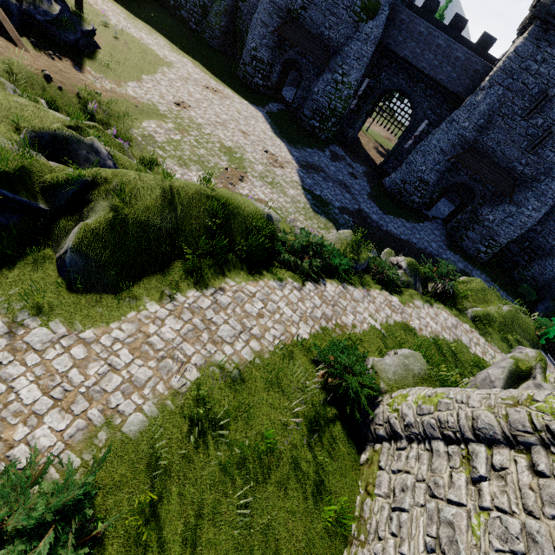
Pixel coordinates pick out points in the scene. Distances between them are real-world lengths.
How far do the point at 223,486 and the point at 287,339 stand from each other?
3.74 metres

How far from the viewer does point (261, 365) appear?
23.5ft

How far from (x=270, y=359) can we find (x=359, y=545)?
406 cm

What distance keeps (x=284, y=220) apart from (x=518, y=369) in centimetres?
1231

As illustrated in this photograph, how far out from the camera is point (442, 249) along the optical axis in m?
24.2

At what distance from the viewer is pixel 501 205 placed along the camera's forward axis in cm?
2388

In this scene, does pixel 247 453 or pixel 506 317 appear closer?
pixel 247 453

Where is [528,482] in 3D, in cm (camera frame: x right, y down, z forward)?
(386, 315, 427)

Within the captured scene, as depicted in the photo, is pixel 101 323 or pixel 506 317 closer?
pixel 101 323

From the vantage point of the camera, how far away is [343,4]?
74.6 ft

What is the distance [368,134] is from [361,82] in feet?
34.7

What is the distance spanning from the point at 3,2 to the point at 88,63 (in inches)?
165

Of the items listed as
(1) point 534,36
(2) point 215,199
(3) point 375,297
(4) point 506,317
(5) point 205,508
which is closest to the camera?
(5) point 205,508

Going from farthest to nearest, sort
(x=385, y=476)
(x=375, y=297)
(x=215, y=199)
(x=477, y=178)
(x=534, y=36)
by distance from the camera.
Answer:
(x=477, y=178)
(x=534, y=36)
(x=375, y=297)
(x=215, y=199)
(x=385, y=476)

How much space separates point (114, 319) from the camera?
21.5ft

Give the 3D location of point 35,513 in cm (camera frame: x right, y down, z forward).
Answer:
(-309, 301, 354)

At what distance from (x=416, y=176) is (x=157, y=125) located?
859 inches

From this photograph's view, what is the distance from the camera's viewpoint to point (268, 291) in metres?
8.88

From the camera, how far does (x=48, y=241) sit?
7.09m

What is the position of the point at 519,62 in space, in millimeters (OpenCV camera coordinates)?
(17093, -15252, 19641)

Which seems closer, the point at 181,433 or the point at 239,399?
the point at 181,433

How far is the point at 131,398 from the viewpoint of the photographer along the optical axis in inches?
222

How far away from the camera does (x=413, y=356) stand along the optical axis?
8.17 meters
